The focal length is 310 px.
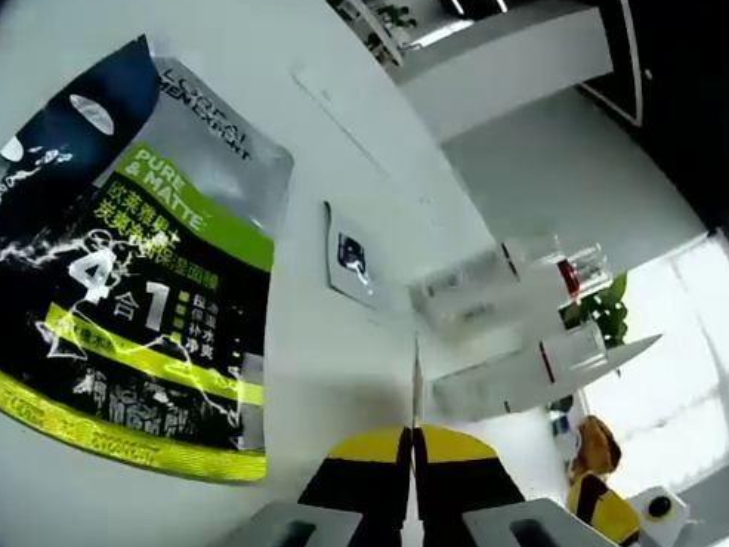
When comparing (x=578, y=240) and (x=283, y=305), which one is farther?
(x=578, y=240)

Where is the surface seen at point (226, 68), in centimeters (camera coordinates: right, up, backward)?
(-9.1, 12.7, -15.1)

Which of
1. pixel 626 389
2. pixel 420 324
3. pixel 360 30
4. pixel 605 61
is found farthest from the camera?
pixel 360 30

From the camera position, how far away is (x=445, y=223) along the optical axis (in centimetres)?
49.0

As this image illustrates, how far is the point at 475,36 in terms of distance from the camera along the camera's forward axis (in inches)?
77.81

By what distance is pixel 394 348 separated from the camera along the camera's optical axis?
0.195 metres

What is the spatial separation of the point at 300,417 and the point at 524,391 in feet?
0.567

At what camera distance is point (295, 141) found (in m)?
0.191

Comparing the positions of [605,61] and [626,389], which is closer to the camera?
[626,389]

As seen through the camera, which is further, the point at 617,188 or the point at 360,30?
the point at 360,30

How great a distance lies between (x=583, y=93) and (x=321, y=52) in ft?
12.623

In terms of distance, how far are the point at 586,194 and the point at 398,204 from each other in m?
2.697

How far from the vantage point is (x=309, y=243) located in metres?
0.166

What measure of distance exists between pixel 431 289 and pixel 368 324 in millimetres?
93

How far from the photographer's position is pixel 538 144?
265.3 centimetres

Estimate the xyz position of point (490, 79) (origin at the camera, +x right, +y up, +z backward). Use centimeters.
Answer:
(100.1, 166.7, -211.9)

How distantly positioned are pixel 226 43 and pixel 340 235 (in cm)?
16.5

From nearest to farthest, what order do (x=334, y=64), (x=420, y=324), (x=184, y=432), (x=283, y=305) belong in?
1. (x=184, y=432)
2. (x=283, y=305)
3. (x=420, y=324)
4. (x=334, y=64)

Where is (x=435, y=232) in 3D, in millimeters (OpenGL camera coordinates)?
(94, 54, -406)

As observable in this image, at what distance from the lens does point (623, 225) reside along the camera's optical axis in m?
1.854

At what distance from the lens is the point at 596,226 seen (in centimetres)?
200.4

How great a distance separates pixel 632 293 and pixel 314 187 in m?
2.440

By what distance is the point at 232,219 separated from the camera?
120 mm
